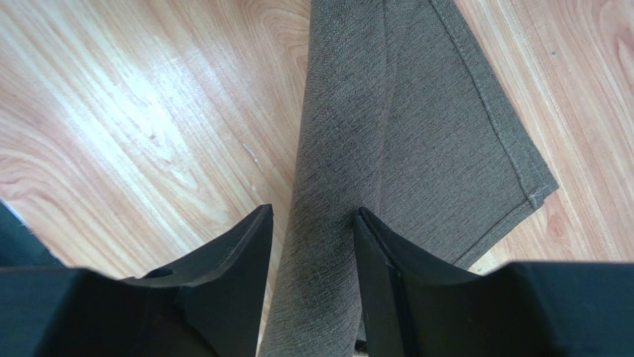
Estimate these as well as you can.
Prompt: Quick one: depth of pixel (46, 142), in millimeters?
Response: Roughly 162 millimeters.

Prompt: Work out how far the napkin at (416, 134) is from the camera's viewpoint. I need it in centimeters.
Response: Approximately 19.5 centimeters.

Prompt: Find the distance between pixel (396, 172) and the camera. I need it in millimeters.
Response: It's 196 millimeters away.

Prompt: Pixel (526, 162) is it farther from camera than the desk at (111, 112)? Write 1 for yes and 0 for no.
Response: 1

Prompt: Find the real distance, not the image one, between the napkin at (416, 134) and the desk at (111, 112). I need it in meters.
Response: Roughly 0.171 meters.

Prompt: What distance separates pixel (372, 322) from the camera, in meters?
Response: Roughly 0.105 meters.

